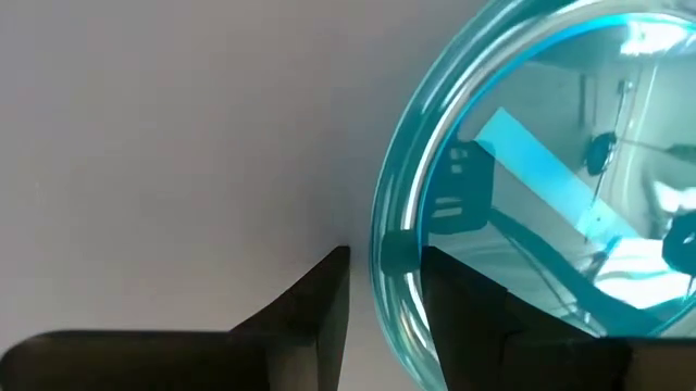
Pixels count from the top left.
which is deeper the point at column 518, row 135 or the point at column 38, row 121
Tell me briefly. Answer: The point at column 518, row 135 sits farther back.
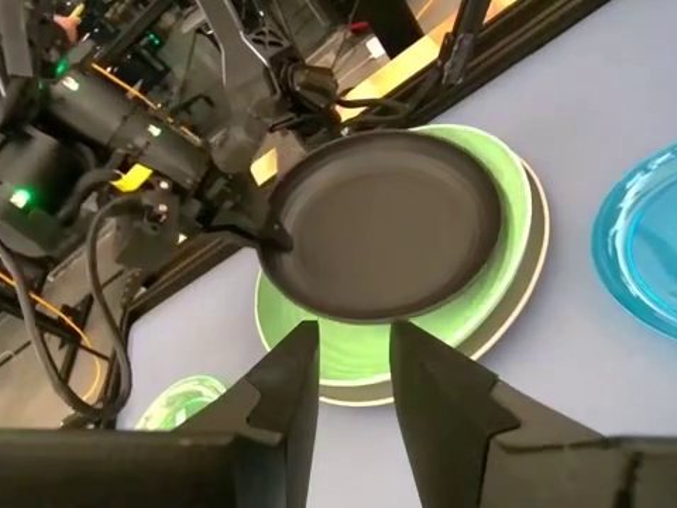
which is deeper the point at column 250, row 88 or the point at column 186, row 370
Tell me briefly. Answer: The point at column 186, row 370 sits farther back.
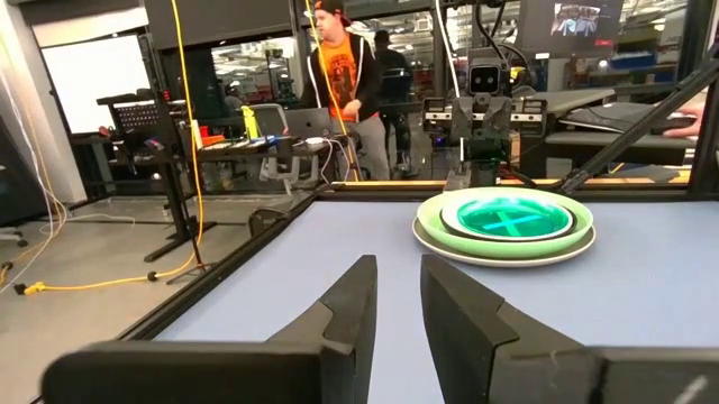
which is deeper the point at column 701, row 176 or the point at column 563, row 320
Tell me briefly. Answer: The point at column 701, row 176 sits farther back.
